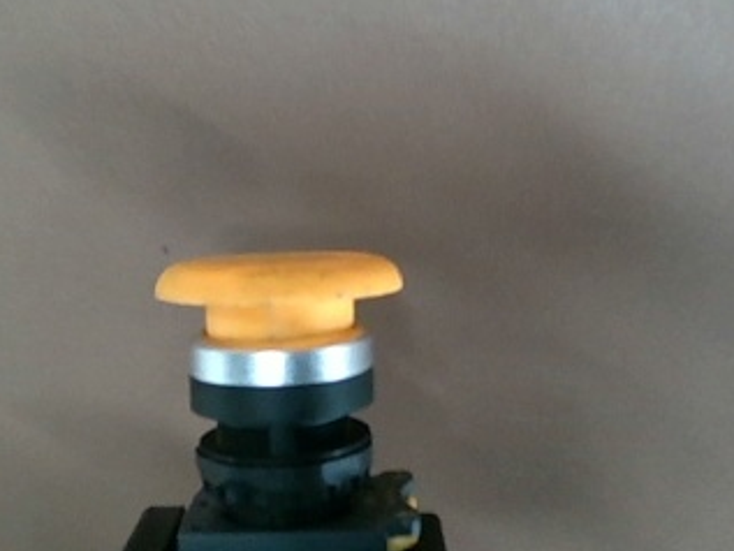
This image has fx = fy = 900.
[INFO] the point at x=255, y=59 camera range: 173 millimeters
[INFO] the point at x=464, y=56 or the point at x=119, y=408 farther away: The point at x=119, y=408
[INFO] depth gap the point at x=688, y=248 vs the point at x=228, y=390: 37 millimeters
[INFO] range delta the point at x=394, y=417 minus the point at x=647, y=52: 29 millimeters
